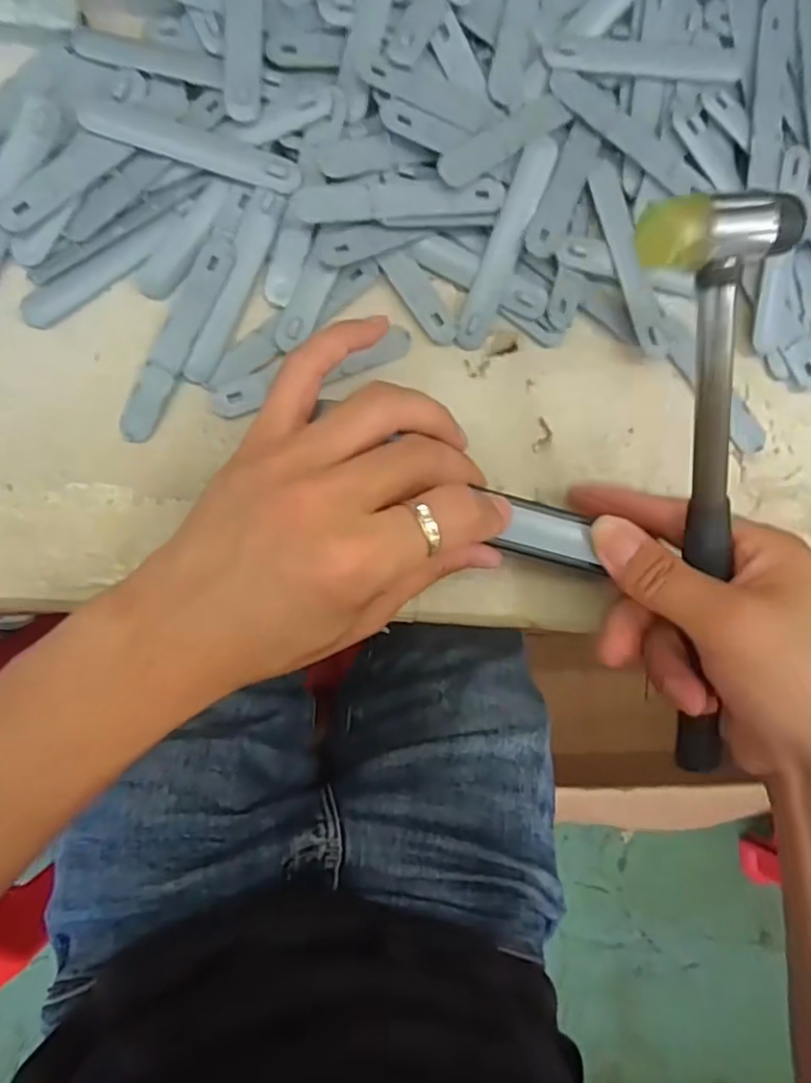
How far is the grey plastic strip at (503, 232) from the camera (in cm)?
30.1
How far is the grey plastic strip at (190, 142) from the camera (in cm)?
28.4
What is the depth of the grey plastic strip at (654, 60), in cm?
30.4
